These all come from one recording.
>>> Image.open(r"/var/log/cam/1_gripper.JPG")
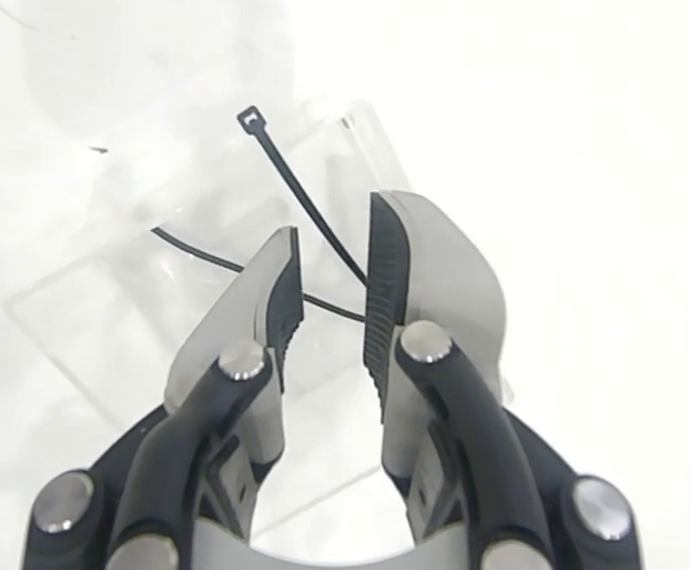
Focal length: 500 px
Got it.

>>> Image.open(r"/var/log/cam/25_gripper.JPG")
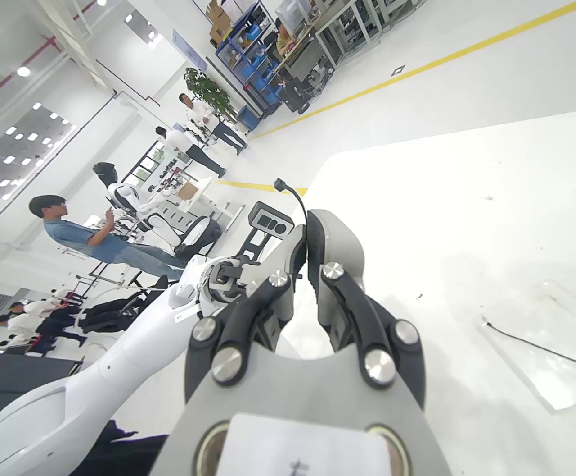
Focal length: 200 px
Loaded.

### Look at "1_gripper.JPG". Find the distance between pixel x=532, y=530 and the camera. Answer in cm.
approx. 6.6 centimeters

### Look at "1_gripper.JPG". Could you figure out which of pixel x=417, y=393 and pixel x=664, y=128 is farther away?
pixel x=664, y=128

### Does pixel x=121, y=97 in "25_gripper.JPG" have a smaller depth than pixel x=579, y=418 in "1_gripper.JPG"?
nope

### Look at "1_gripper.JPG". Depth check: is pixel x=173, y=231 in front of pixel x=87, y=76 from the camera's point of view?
nope

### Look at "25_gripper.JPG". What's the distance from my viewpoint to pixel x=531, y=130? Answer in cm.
approx. 36.1 centimeters

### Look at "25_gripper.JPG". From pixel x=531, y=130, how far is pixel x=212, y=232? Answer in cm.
approx. 299.3 centimeters

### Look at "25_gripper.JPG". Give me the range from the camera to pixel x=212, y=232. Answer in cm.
approx. 279.8 centimeters

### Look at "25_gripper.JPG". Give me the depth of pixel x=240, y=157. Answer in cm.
approx. 484.9 centimeters

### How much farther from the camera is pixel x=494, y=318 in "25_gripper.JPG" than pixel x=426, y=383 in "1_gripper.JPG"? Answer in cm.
18.3 centimeters

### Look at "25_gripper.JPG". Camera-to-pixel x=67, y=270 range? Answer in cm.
approx. 363.8 centimeters

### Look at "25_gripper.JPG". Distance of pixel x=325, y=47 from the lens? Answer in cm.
approx. 336.9 centimeters

